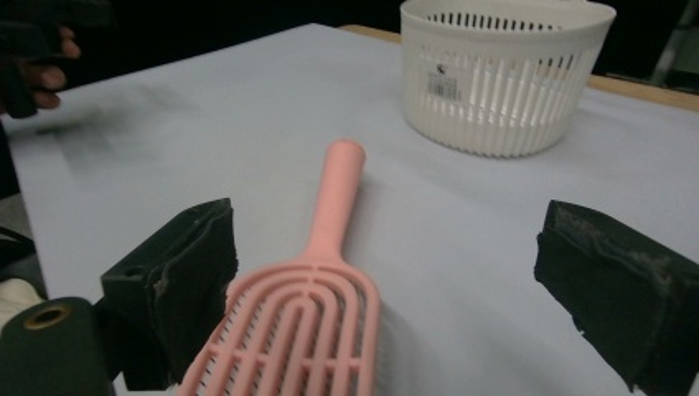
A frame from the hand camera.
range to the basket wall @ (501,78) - 9.8 inches
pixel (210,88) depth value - 18.3 inches
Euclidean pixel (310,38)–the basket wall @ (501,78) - 17.4 inches
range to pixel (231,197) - 11.0 inches
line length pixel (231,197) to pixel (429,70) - 7.3 inches
